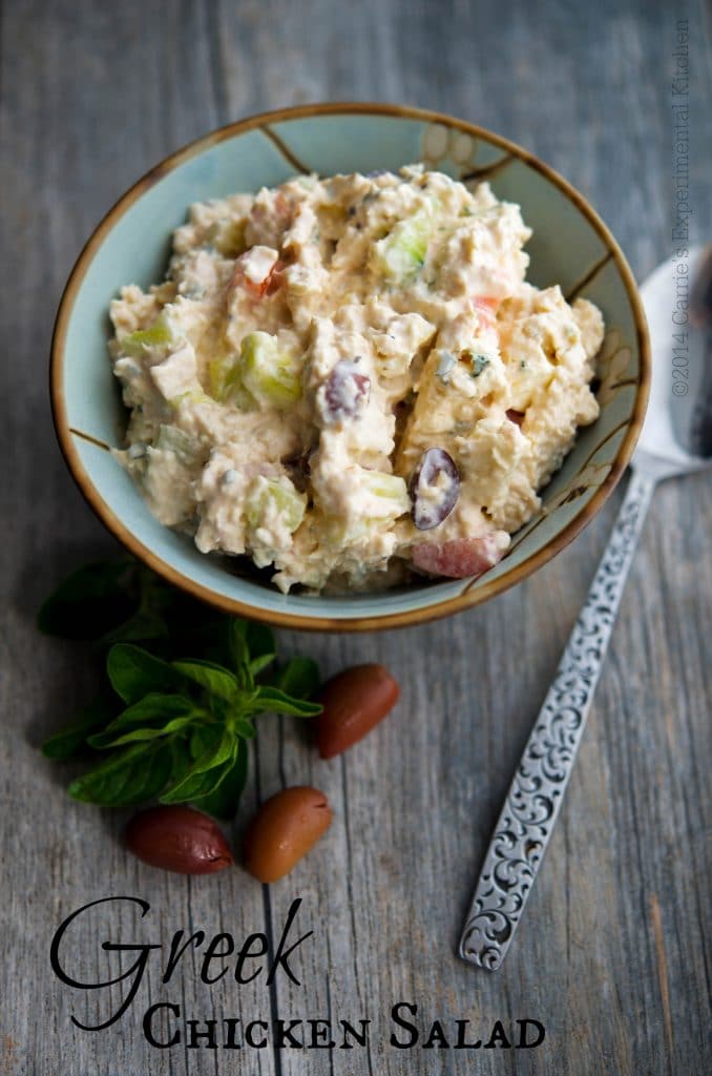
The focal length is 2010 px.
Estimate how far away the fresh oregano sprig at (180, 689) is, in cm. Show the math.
Edges: (41, 611), (318, 710)
Physical span ~ 7.1 cm
Span in the image = sqrt((318 - 41)**2 + (710 - 611)**2) = 294 px
Distance = focal length * physical span / span in the image = 2010 * 7.1 / 294 = 48.5 cm
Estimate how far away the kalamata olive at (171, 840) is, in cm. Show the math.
Edges: (124, 836), (231, 857)
Physical span ~ 2.6 cm
Span in the image = sqrt((231 - 124)**2 + (857 - 836)**2) = 109 px
Distance = focal length * physical span / span in the image = 2010 * 2.6 / 109 = 47.9 cm
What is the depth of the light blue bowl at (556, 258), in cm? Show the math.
Edges: (48, 367), (652, 367)
Physical span ~ 14.1 cm
Span in the image = 652 - 48 = 604 px
Distance = focal length * physical span / span in the image = 2010 * 14.1 / 604 = 46.9 cm
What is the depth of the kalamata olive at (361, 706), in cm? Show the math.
Edges: (313, 742), (391, 674)
Physical span ~ 2.5 cm
Span in the image = sqrt((391 - 313)**2 + (742 - 674)**2) = 103 px
Distance = focal length * physical span / span in the image = 2010 * 2.5 / 103 = 48.8 cm
